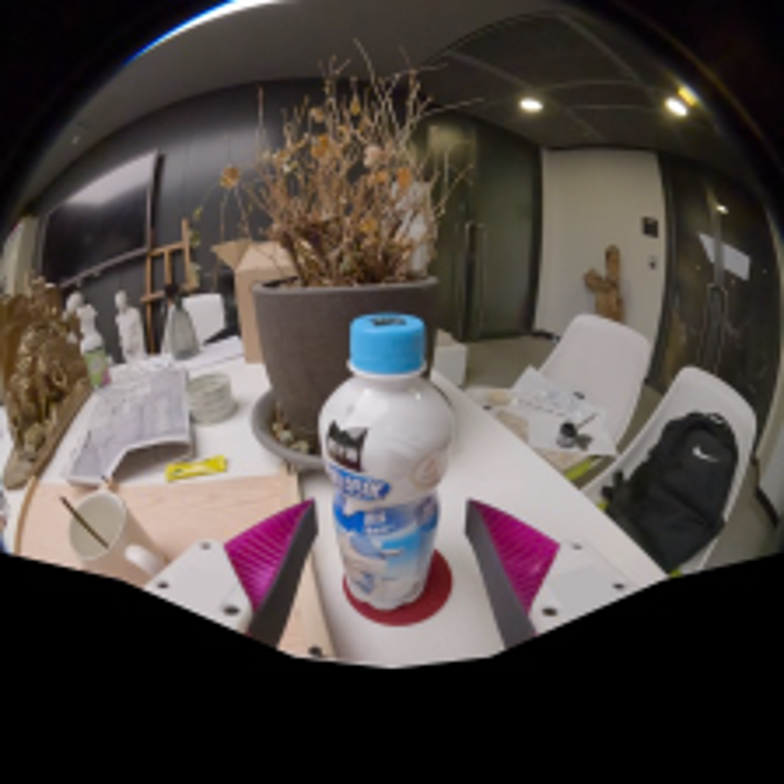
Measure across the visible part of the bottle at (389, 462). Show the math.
Physical size: about 5.1 cm
Edge pixels: (327, 462), (446, 462)
Size in the image = 446 - 327 = 119 px
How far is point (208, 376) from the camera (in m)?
0.45
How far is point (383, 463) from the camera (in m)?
0.12
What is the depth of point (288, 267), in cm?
55.9
